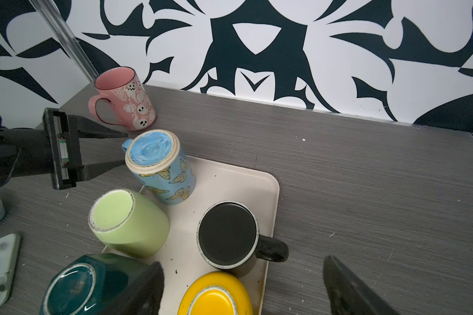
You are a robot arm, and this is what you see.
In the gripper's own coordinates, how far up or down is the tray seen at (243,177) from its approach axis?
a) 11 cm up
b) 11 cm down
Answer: b)
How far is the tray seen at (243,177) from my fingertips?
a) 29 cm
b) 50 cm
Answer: a)
